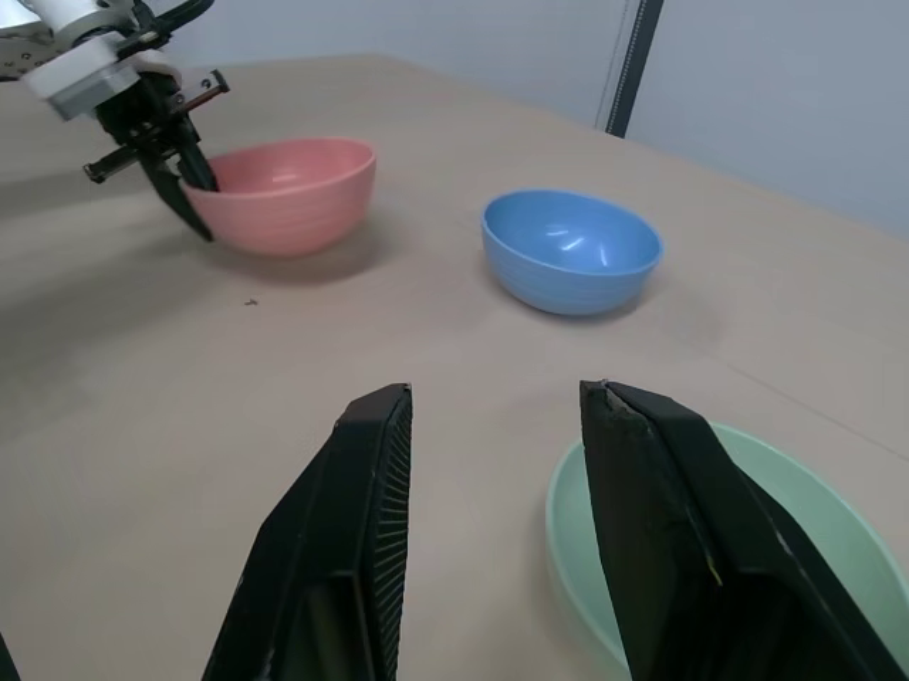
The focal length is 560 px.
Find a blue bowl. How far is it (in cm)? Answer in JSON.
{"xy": [571, 253], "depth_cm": 44.9}
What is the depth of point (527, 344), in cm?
36.9
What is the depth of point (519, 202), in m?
0.434
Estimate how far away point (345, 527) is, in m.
0.061
